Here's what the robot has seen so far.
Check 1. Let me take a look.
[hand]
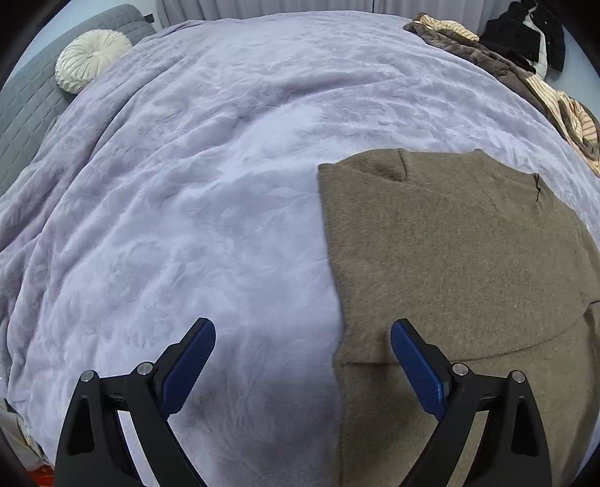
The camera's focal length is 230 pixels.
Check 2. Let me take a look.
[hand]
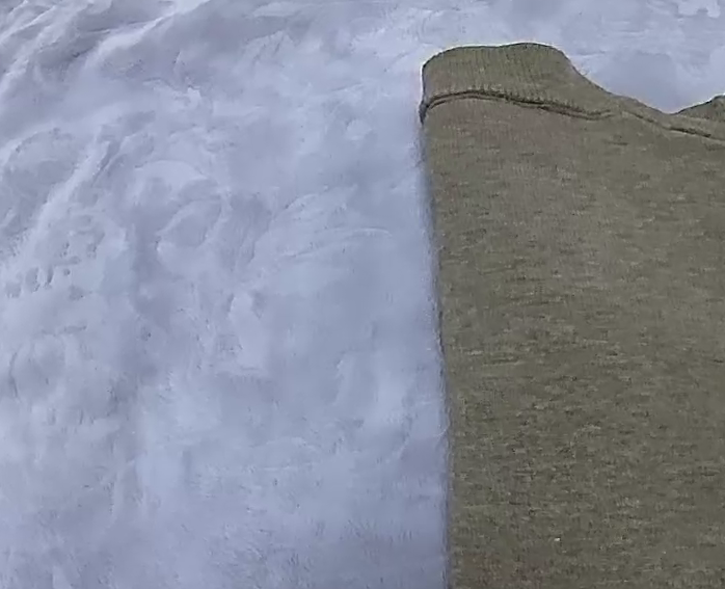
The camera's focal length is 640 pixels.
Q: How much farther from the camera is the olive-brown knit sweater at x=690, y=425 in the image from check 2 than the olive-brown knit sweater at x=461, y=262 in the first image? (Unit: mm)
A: 34 mm
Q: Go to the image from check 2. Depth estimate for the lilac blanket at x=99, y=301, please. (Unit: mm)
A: 281 mm
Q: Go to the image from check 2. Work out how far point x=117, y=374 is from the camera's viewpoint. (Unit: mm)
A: 267 mm
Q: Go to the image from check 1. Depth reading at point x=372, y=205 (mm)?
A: 174 mm
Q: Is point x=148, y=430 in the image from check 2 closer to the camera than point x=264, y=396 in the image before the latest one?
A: No
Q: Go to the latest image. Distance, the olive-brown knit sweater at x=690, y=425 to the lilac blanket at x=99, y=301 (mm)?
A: 250 mm
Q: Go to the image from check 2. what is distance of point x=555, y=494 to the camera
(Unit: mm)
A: 182 mm
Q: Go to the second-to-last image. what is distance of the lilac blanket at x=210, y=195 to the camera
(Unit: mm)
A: 200 mm
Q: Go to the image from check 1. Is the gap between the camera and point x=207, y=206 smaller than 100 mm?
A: No
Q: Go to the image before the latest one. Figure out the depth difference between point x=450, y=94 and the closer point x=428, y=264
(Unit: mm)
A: 84 mm
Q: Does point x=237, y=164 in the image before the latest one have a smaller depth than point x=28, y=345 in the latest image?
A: Yes
